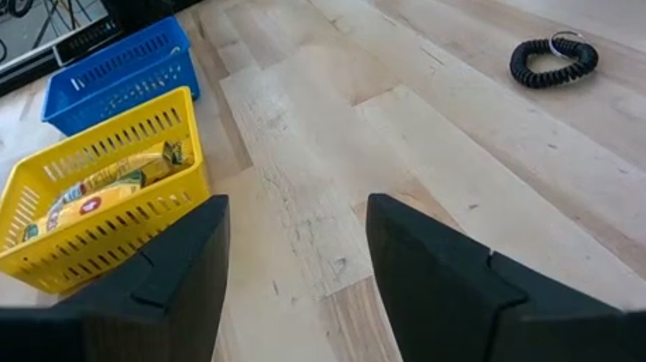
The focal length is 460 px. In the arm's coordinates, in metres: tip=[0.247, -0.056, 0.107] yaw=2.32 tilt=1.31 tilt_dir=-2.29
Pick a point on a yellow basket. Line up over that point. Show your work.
Yellow basket: at (68, 255)
Spot straight below the gripper: below the image
Offset right in the image ≈ -0.179 m
Offset up in the image ≈ 0.110 m
Image right, in the arm's axes = (cos(yaw), sin(yaw)) = (cos(2.32), sin(2.32)) = (-0.681, 0.732)
Image up, in the arm's axes = (-sin(yaw), cos(yaw)) = (-0.732, -0.681)
Move = offset right × image right + offset up × image up = -0.179 × (-0.681, 0.732) + 0.110 × (-0.732, -0.681) = (0.041, -0.206) m
New position = tip + move = (0.247, -0.056) + (0.041, -0.206) = (0.288, -0.262) m
Distance to move = √(0.041² + (-0.206)²) = 0.210 m
Already lined up (within 0.02 m)? 0.210 ≥ 0.02, so no
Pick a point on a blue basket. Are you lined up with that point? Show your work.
Blue basket: at (140, 78)
Spot straight below the gripper: below the image
Offset right in the image ≈ -0.159 m
Offset up in the image ≈ 0.294 m
Image right, in the arm's axes = (cos(yaw), sin(yaw)) = (cos(2.32), sin(2.32)) = (-0.681, 0.732)
Image up, in the arm's axes = (-sin(yaw), cos(yaw)) = (-0.732, -0.681)
Move = offset right × image right + offset up × image up = -0.159 × (-0.681, 0.732) + 0.294 × (-0.732, -0.681) = (-0.107, -0.317) m
New position = tip + move = (0.247, -0.056) + (-0.107, -0.317) = (0.140, -0.373) m
Distance to move = √((-0.107)² + (-0.317)²) = 0.335 m
Lined up (within 0.02 m)? 0.335 ≥ 0.02, so no
